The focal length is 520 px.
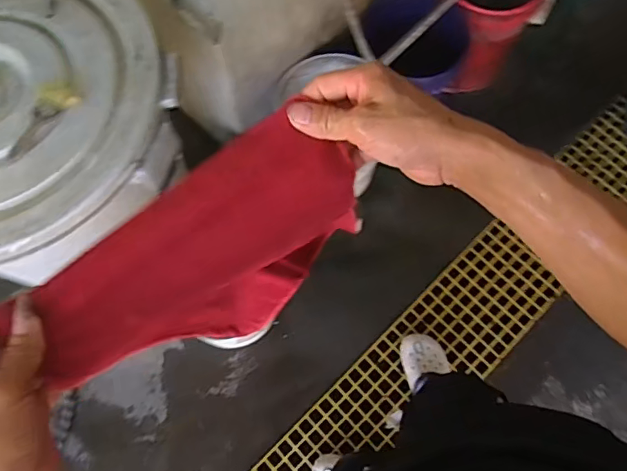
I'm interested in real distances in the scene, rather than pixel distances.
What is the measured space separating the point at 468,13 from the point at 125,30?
2.904 feet

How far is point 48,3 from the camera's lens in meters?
0.906

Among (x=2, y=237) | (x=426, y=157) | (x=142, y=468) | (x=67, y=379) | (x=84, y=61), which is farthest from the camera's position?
(x=142, y=468)

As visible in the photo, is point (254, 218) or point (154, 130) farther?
point (154, 130)

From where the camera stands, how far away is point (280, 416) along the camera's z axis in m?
1.339

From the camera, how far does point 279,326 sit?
1392 mm

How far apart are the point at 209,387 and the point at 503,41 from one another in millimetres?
1274

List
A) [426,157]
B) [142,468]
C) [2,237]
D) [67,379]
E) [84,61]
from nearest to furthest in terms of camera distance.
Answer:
1. [426,157]
2. [67,379]
3. [2,237]
4. [84,61]
5. [142,468]

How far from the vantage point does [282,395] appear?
1.355 metres

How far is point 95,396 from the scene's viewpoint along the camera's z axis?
1337mm

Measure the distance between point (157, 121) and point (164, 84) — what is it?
6.8cm

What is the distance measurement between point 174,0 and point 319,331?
853 mm

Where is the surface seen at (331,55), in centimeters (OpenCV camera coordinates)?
(4.7, -47.2, 135.6)

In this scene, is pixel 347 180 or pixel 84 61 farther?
pixel 84 61

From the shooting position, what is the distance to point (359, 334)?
1377 millimetres

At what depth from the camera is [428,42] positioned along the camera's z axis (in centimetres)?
137.6

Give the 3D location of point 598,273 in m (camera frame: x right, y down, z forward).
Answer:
(0.197, 0.027, 0.358)

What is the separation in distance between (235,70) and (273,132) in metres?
0.810

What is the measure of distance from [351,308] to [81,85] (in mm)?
847

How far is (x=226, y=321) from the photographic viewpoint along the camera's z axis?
2.204ft

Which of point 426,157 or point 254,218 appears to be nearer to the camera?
point 426,157

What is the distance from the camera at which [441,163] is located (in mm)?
373

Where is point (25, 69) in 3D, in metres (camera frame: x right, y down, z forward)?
(-0.500, -0.288, 0.894)
